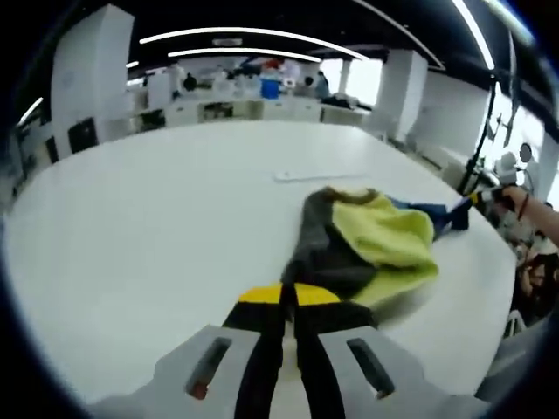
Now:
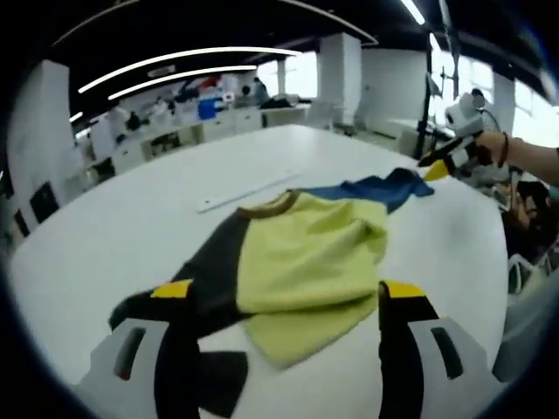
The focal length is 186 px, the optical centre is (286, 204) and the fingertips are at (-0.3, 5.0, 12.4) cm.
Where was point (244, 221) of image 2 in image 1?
[329, 201]
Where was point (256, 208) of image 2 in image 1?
[343, 192]
